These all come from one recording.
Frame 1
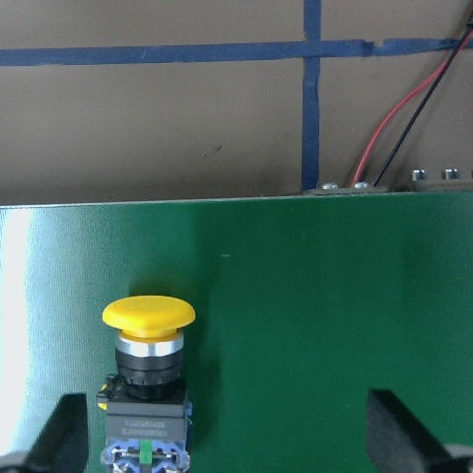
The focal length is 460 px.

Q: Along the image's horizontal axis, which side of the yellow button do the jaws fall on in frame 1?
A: right
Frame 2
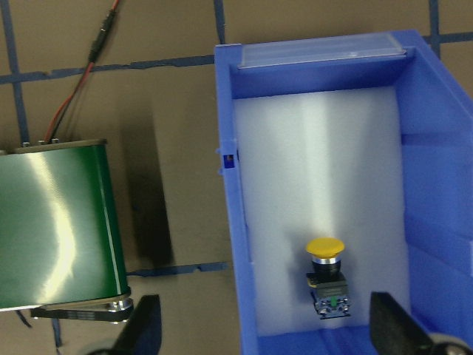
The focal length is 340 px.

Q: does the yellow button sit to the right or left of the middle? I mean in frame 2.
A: right
